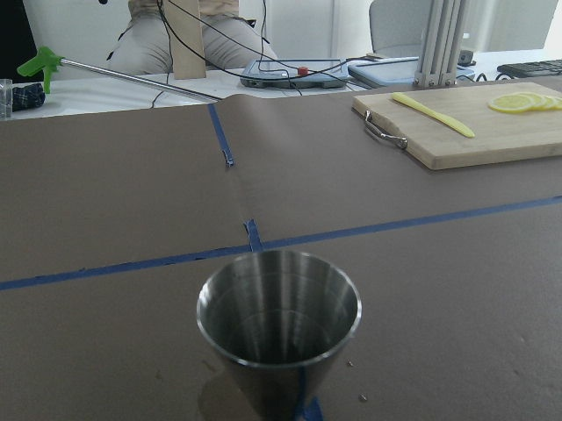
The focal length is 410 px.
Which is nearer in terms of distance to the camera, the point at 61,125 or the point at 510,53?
the point at 61,125

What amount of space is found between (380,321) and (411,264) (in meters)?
0.067

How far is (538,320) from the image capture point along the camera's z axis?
0.866ft

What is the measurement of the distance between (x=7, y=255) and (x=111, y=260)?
8.8 centimetres

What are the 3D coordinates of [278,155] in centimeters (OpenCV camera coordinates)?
(-0.3, -6.8, 48.6)

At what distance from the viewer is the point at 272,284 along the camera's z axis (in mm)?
147

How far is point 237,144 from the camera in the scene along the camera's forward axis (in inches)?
20.42

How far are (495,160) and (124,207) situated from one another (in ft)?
1.312

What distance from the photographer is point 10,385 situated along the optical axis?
0.228 metres

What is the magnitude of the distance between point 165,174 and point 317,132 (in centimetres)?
21.4

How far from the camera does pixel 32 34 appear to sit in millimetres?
2058

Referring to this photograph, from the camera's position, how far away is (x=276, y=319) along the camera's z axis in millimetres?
152

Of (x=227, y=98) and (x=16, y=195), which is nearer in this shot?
(x=16, y=195)

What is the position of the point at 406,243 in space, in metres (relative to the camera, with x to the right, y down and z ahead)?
(0.103, 0.025, 0.336)

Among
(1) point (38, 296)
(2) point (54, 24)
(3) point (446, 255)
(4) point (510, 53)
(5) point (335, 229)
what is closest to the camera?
(1) point (38, 296)

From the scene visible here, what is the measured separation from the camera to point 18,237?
0.351 m

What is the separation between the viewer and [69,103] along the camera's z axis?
1.016 m

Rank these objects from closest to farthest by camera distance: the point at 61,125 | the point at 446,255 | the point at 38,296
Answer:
the point at 38,296
the point at 446,255
the point at 61,125

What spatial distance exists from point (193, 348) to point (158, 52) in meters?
1.310

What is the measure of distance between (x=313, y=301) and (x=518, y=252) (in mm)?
254

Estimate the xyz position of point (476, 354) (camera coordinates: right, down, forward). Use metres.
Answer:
(0.116, 0.084, 0.242)

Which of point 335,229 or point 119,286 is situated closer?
point 119,286

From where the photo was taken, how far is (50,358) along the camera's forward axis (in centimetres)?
24.4
